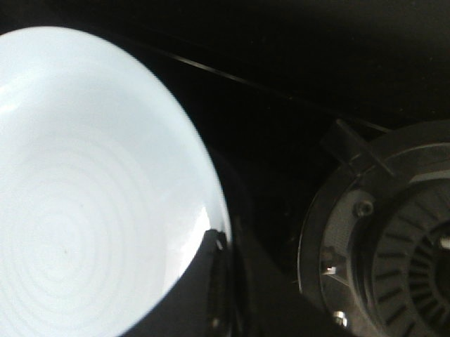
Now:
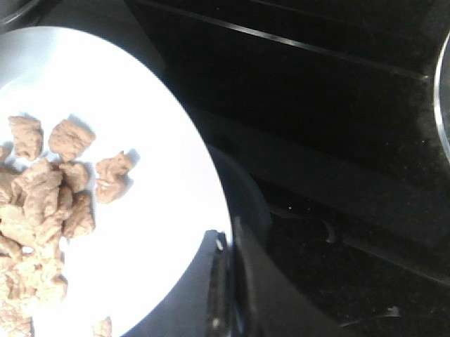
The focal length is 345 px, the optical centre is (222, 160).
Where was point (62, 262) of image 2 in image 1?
out of view
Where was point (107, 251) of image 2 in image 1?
out of view
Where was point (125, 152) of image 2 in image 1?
out of view
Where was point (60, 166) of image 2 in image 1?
out of view
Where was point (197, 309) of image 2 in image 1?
on the gripper
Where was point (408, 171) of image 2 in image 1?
hidden
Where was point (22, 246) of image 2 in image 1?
out of view
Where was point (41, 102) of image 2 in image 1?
out of view
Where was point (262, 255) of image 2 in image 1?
on the gripper
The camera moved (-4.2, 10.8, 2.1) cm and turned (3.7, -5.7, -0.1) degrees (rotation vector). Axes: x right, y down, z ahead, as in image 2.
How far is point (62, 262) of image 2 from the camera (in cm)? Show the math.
In image 1: out of view, so can't triangulate
Depth: about 16.1 cm
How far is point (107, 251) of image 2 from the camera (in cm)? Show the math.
In image 1: out of view, so can't triangulate
Depth: about 15.9 cm
